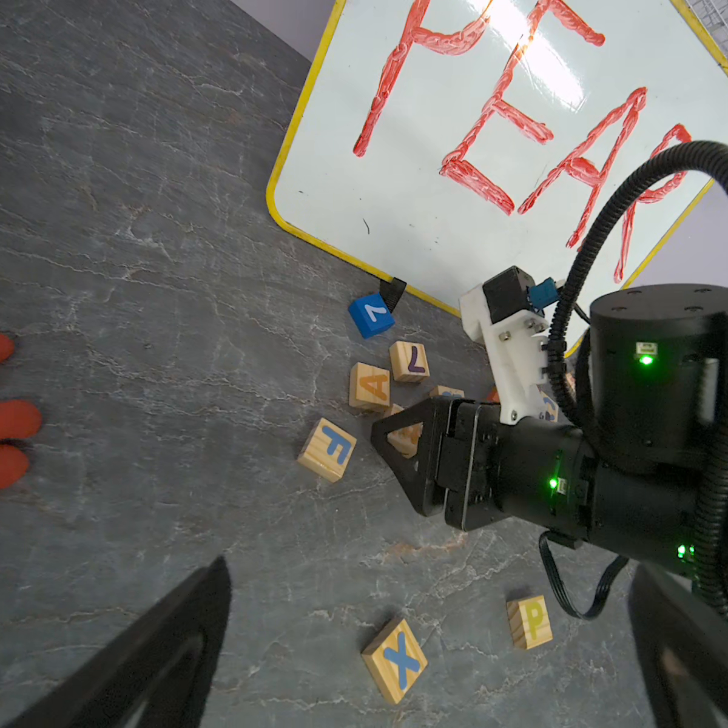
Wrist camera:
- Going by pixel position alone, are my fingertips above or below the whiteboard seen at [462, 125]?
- The fingertips appear below the whiteboard seen at [462, 125] in the image.
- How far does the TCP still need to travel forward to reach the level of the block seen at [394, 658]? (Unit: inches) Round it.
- Close to 3 in.
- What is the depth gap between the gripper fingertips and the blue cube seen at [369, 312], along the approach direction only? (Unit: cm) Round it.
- I'd say 27 cm.
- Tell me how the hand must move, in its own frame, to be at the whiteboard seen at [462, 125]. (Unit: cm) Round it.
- You'd move 4 cm right, 10 cm up and 30 cm forward.
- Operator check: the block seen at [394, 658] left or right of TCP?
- Left, judging by the image.
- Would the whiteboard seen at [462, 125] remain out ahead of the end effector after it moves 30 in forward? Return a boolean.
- False
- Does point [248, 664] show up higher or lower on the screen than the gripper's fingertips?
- In the image, point [248, 664] appears lower than the gripper's fingertips.
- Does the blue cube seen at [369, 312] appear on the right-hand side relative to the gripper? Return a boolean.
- False
